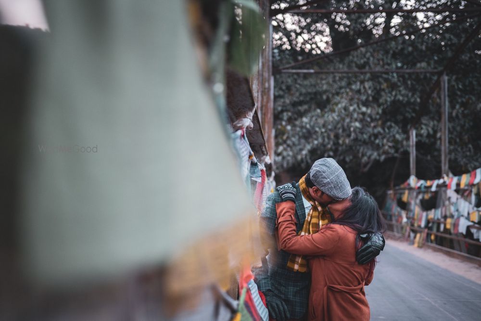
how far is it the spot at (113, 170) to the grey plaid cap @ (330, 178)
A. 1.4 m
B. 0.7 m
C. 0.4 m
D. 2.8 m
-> A. 1.4 m
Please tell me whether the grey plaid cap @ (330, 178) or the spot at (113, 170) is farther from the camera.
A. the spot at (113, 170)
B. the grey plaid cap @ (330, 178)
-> B. the grey plaid cap @ (330, 178)
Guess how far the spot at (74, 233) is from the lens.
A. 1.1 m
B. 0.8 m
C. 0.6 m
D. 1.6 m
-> D. 1.6 m
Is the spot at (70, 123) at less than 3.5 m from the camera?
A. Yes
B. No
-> A. Yes
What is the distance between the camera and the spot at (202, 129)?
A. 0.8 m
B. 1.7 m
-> B. 1.7 m
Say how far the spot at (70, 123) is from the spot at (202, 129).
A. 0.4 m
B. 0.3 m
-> A. 0.4 m
